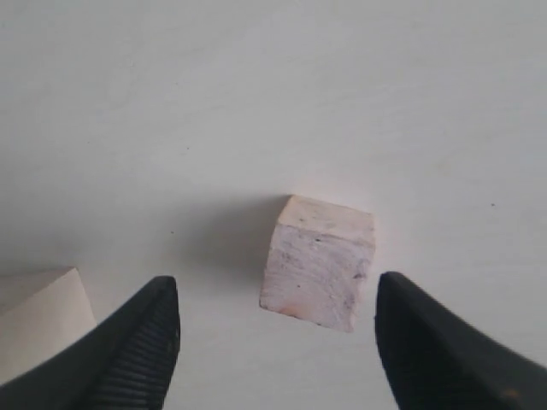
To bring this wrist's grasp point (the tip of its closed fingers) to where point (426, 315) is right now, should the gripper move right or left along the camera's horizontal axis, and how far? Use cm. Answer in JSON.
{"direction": "right", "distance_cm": 3.2}

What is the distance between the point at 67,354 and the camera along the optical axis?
0.258 ft

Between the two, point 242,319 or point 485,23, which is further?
point 242,319

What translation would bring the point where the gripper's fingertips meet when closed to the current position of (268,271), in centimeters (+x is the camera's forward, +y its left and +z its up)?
(4.5, 0.3, 0.2)

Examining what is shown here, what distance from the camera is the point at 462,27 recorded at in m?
0.17

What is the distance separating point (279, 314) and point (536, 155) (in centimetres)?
14.0

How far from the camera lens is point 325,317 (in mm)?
164

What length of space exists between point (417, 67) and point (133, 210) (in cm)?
15.4

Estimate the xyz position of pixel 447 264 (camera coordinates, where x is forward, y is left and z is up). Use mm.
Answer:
(196, -81, -34)

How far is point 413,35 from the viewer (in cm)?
17.4

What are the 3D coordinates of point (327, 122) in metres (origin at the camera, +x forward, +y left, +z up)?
(0.190, -0.025, 0.031)

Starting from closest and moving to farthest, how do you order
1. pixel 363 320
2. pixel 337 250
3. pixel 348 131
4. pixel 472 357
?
pixel 472 357 < pixel 337 250 < pixel 348 131 < pixel 363 320

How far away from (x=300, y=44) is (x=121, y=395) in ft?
0.50

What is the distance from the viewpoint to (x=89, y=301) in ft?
0.80

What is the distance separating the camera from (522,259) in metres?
0.19

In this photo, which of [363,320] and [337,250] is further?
[363,320]

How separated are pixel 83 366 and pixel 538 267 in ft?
0.62

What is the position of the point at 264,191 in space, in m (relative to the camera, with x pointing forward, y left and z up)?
(0.205, 0.004, 0.000)

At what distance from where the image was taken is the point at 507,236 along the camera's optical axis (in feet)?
0.61

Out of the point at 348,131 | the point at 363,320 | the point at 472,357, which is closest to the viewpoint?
the point at 472,357

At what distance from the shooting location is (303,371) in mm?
228

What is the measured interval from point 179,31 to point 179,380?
0.628ft

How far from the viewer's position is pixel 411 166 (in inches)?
7.37

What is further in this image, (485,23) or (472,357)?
(485,23)

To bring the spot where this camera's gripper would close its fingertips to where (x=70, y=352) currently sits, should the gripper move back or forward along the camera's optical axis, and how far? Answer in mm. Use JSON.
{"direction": "back", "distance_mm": 40}

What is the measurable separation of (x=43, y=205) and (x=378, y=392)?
0.675 feet

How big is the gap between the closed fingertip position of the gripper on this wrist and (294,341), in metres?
0.11
